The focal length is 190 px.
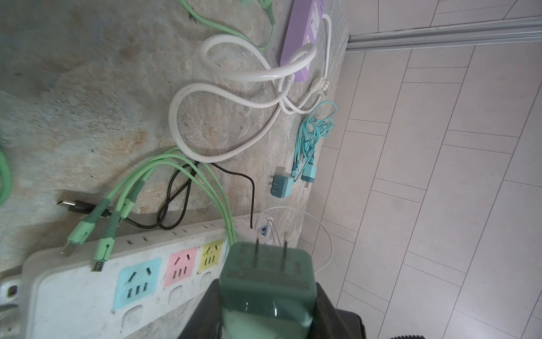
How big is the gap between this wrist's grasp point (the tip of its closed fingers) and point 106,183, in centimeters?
14.4

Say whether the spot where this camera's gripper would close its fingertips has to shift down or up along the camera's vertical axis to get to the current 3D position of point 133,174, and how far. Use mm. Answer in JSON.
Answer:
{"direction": "up", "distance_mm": 56}

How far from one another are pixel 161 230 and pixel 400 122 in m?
0.67

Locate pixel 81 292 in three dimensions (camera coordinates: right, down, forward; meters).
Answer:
(-0.123, 0.071, 0.128)

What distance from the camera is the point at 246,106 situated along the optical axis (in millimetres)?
267

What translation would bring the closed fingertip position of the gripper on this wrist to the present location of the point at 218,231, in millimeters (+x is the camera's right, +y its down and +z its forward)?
(-53, 8, 143)

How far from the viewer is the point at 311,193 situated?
70.7 cm

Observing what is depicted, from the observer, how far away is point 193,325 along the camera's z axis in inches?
2.53

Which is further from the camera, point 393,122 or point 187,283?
point 393,122

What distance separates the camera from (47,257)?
12.0 centimetres

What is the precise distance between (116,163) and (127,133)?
24 mm

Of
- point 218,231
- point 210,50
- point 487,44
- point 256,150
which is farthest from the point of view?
point 487,44

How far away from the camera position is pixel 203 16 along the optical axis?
18.3 centimetres

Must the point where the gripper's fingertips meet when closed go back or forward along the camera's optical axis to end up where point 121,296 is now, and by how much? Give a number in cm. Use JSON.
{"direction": "forward", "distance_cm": 5.8}

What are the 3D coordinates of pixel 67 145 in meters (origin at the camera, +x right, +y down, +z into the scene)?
(-0.131, -0.022, 0.127)

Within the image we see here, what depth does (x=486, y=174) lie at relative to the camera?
0.48m

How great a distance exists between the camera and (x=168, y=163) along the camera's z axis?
0.19 metres

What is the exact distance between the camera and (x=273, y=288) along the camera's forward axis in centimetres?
7.6

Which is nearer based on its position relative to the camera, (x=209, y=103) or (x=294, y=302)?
(x=294, y=302)

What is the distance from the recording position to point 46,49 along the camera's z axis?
0.362 ft

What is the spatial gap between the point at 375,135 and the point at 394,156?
0.08 m

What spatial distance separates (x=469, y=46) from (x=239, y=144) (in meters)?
0.67

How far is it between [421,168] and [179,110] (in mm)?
647

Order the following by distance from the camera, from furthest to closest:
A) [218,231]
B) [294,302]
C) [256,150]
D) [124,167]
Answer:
[256,150], [218,231], [124,167], [294,302]

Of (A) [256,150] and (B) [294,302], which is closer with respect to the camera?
(B) [294,302]

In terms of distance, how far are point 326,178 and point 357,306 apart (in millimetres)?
407

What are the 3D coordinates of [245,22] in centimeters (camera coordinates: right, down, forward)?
(-2.0, -17.8, 22.8)
